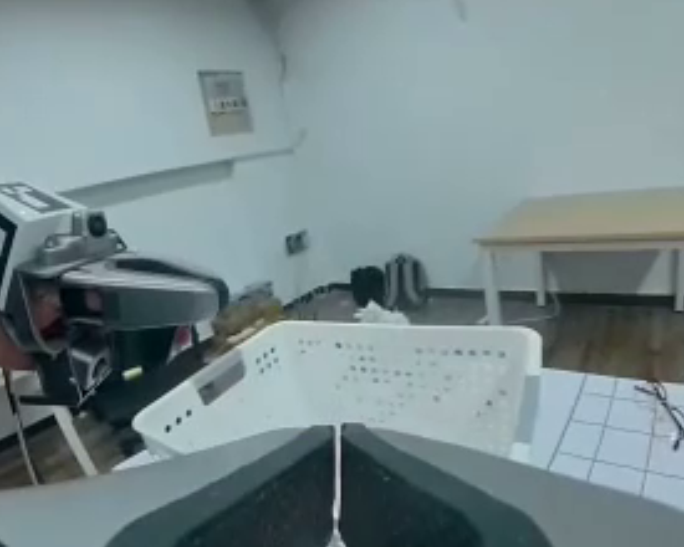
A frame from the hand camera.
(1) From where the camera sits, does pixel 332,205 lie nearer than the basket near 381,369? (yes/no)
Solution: No
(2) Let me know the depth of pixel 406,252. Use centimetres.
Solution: 309.5 centimetres
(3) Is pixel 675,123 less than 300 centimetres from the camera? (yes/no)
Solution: Yes
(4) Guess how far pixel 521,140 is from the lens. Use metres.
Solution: 2.238 metres
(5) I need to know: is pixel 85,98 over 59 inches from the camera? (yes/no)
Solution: Yes
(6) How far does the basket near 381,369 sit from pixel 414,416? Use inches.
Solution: 2.9 inches
